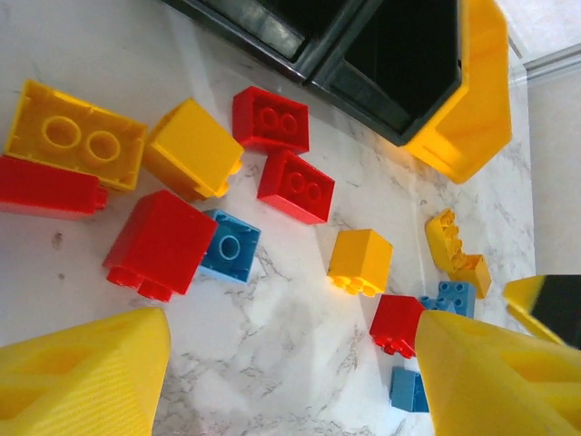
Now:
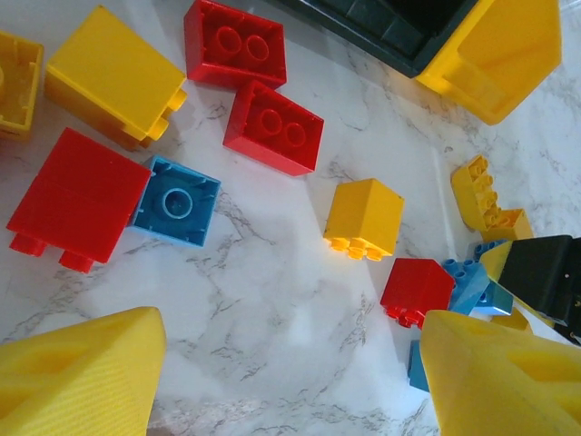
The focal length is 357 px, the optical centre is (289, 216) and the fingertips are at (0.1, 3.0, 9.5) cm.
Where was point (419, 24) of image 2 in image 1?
[408, 108]
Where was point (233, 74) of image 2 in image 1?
[272, 144]
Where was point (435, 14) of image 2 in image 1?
[419, 101]
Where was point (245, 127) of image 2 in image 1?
[279, 187]
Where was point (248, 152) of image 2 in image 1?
[277, 205]
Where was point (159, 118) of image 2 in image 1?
[225, 181]
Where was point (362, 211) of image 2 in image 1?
[362, 255]
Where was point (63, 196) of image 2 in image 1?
[157, 241]
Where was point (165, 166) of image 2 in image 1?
[222, 217]
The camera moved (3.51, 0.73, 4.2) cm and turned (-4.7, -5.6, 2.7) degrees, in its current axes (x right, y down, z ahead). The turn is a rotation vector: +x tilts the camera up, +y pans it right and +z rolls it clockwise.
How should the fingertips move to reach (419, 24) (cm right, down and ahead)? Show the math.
Same point in image 1: (408, 108)
Lens distortion: small
With the camera's turn undone = (408, 108) rotated by (4.7, 5.6, -2.7) degrees = (446, 63)
Disparity in y = 63 − 24 = 39 px
Pixels from centre = 63 − 216 = -153 px
Depth = (focal length × move down − pixels from centre × move ahead) / disparity = (357 × 0.73 − (-153) × 4.2) / 39 = (260.61 − (-642.6)) / 39 = 903.21 / 39 = 23.2 cm
Right of the camera ≈ 8.6 cm
Down from the camera ≈ -12.6 cm
Offset = (right, down, depth) − fingertips = (8.6, -12.6, 23.2) − (0.1, 3.0, 9.5) = (8.5, -15.6, 13.7) cm
If I closed now, would that point be between the fingertips? no
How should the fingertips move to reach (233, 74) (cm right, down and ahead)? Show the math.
Same point in image 1: (272, 144)
Lens distortion: small
With the camera's turn undone = (272, 144) rotated by (4.7, 5.6, -2.7) degrees = (303, 113)
Disparity in x = 303 − 233 = 70 px
Pixels from centre = 303 − 289 = 14 px
Depth = (focal length × move right − pixels from centre × move ahead) / disparity = (357 × 3.51 − 14 × 4.2) / 70 = (1253.07 − 58.8) / 70 = 1194.27 / 70 = 17.1 cm
Right of the camera = (x − centre x) × depth / focal length = (233 − 289) × 17.1 / 357 = -2.7 cm
Down from the camera = (y − centre y) × depth / focal length = (74 − 216) × 17.1 / 357 = -6.8 cm
Offset = (right, down, depth) − fingertips = (-2.7, -6.8, 17.1) − (0.1, 3.0, 9.5) = (-2.8, -9.8, 7.6) cm
If I closed now, would that point be between the fingertips? no
